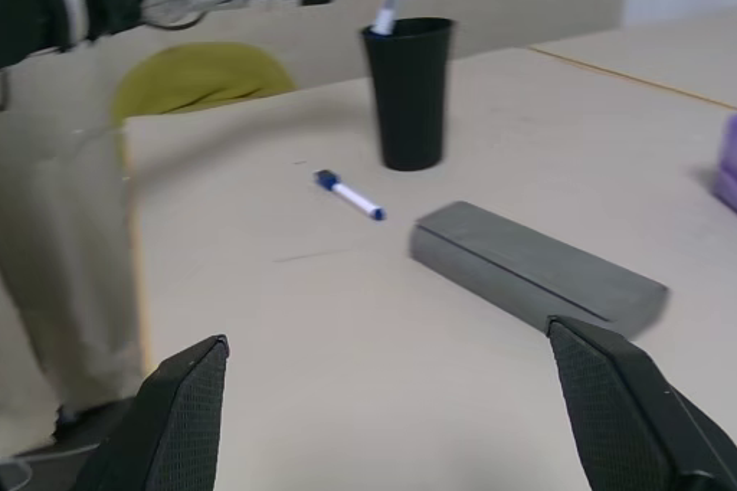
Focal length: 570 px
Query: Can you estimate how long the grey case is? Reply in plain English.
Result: At its longest, the grey case measures roughly 15.8 centimeters.
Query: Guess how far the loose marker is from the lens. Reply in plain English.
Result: Along the camera's viewing axis, the loose marker is 48.8 centimeters out.
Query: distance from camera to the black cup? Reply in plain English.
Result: The black cup appears at a camera distance of 48.2 centimeters.
